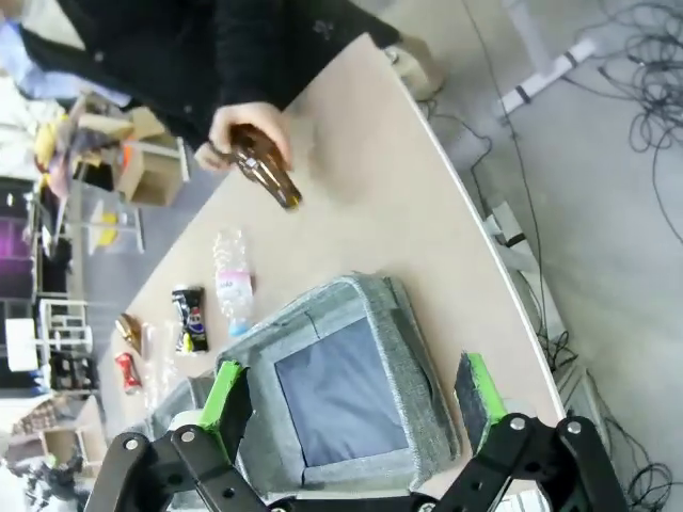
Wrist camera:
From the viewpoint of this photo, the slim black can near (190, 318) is 0.68 m away.
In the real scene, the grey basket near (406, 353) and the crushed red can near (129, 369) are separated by 0.91 m, point to point.
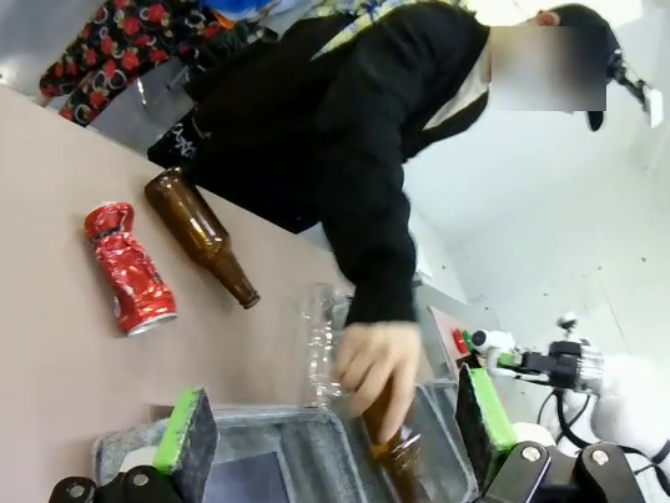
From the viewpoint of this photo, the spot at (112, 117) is 1.58 m away.
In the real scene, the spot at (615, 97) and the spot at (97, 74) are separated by 2.66 m, point to point.
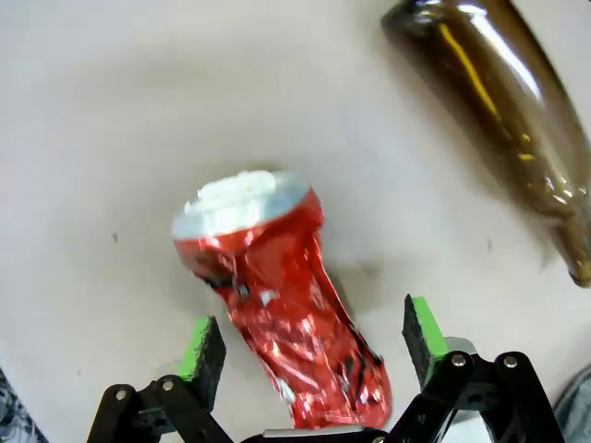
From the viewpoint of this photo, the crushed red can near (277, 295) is 0.11 m away.
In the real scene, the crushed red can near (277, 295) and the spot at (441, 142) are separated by 0.10 m, point to point.
